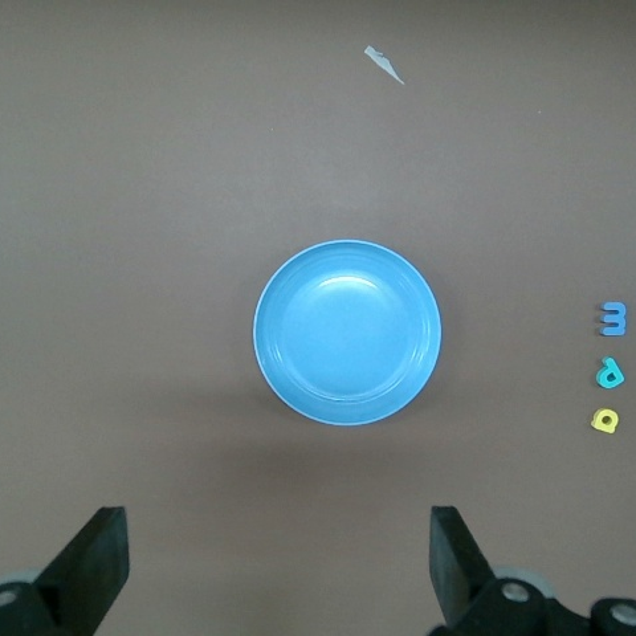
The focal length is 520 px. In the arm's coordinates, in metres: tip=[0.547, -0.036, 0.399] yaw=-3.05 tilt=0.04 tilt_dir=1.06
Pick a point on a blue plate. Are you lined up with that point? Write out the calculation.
Blue plate: pixel (349, 321)
Spot straight below the gripper: (311, 337)
Error right in the picture ≈ 0.042 m
Error up in the picture ≈ 0.016 m
Picture right, in the arm's axes = (cos(yaw), sin(yaw)) = (cos(-3.05), sin(-3.05)) = (-0.996, -0.091)
Picture up, in the arm's axes = (-sin(yaw), cos(yaw)) = (0.091, -0.996)
Move = error right × picture right + error up × picture up = 0.042 × (-0.996, -0.091) + 0.016 × (0.091, -0.996) = (-0.040, -0.020) m
Target = tip + move = (0.547, -0.036) + (-0.040, -0.020) = (0.507, -0.056) m
Length of the move = √((-0.040)² + (-0.020)²) = 0.045 m
Lined up (within 0.02 m)? 0.045 ≥ 0.02, so no
